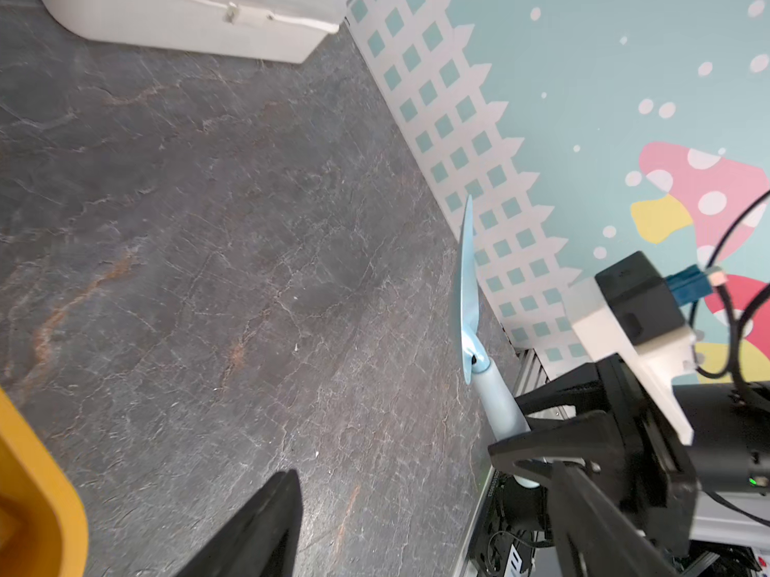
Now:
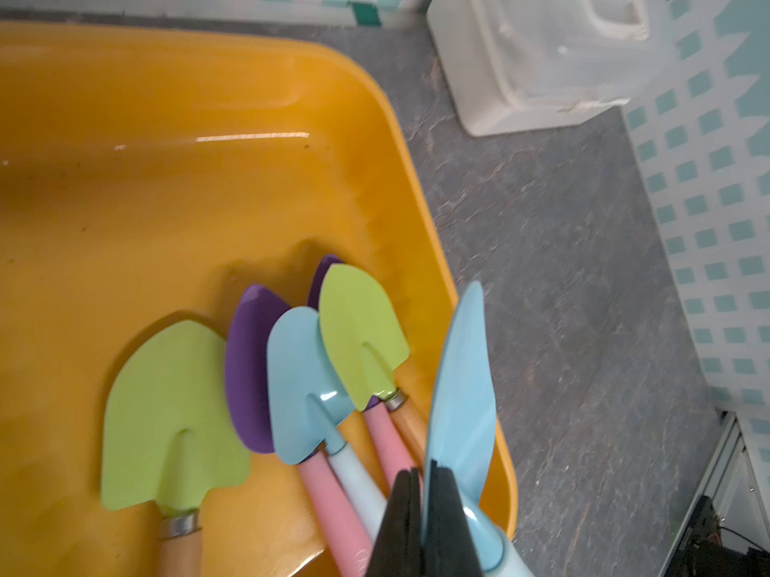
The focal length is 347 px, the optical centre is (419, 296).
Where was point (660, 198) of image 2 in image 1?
[430, 156]
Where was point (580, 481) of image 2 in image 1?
[341, 465]
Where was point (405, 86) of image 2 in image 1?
out of view
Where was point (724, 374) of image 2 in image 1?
[518, 315]
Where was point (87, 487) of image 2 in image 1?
out of view
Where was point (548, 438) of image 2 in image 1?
[278, 425]
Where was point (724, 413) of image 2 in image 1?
[527, 351]
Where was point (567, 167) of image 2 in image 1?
[288, 107]
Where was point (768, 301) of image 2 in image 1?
[530, 237]
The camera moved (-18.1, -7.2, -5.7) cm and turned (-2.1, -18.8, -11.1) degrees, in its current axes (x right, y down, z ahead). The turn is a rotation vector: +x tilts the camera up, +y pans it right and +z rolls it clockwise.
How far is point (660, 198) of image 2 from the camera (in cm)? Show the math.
Same point in image 1: (430, 156)
Lens distortion: small, but non-square pixels can throw off triangulation
Depth by eye ≈ 67.9 cm
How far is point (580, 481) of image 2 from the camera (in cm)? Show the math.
Same point in image 1: (341, 465)
Lens distortion: small, but non-square pixels can throw off triangulation
Depth by eye ≈ 41.3 cm
